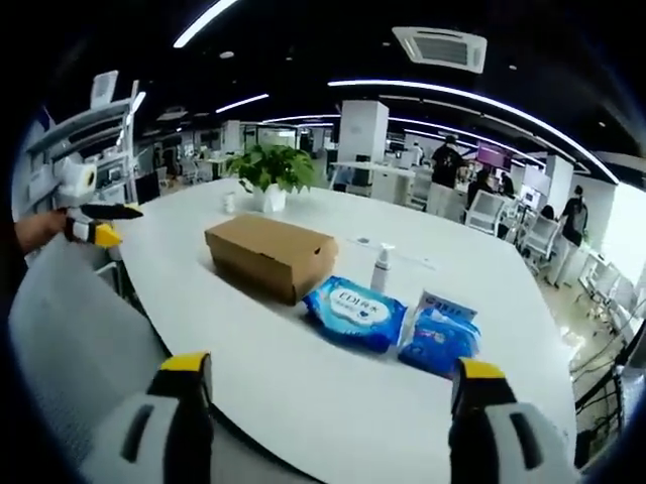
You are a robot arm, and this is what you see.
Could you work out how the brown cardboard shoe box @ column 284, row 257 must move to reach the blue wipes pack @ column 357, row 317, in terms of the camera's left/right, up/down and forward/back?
Right: 12.9 cm, then down: 9.9 cm, then back: 3.7 cm
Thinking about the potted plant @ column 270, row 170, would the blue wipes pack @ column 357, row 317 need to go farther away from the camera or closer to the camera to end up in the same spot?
Farther
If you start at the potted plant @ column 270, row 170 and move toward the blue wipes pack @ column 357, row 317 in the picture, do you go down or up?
Down
